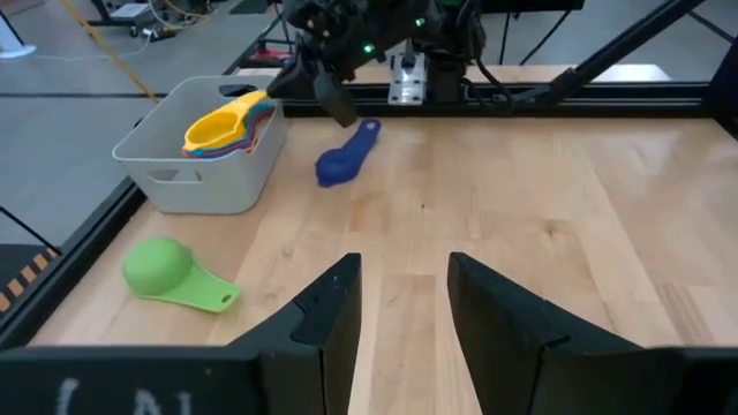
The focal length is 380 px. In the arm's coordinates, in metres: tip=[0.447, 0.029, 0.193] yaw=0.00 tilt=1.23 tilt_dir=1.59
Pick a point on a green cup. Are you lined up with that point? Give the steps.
Green cup: at (163, 269)
Where the gripper would land if it went straight down: below the picture
Gap right in the picture ≈ -0.214 m
Gap up in the picture ≈ 0.159 m
Picture right, in the arm's axes = (cos(yaw), sin(yaw)) = (cos(0.00), sin(0.00)) = (1.000, 0.000)
Picture up, in the arm's axes = (-sin(yaw), cos(yaw)) = (0.000, 1.000)
Move = gap right × picture right + gap up × picture up = -0.214 × (1.000, 0.000) + 0.159 × (0.000, 1.000) = (-0.214, 0.159) m
Goal = tip + move = (0.447, 0.029) + (-0.214, 0.159) = (0.233, 0.188) m
Length of the move = √((-0.214)² + 0.159²) = 0.267 m
Lined up (within 0.02 m)? 0.267 ≥ 0.02, so no
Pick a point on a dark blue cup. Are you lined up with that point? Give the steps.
Dark blue cup: at (344, 158)
Where the gripper would land if it went straight down: below the picture
Gap right in the picture ≈ -0.053 m
Gap up in the picture ≈ 0.317 m
Picture right, in the arm's axes = (cos(yaw), sin(yaw)) = (cos(0.00), sin(0.00)) = (1.000, 0.000)
Picture up, in the arm's axes = (-sin(yaw), cos(yaw)) = (0.000, 1.000)
Move = gap right × picture right + gap up × picture up = -0.053 × (1.000, 0.000) + 0.317 × (0.000, 1.000) = (-0.053, 0.317) m
Goal = tip + move = (0.447, 0.029) + (-0.053, 0.317) = (0.394, 0.346) m
Length of the move = √((-0.053)² + 0.317²) = 0.321 m
Lined up (within 0.02 m)? 0.321 ≥ 0.02, so no
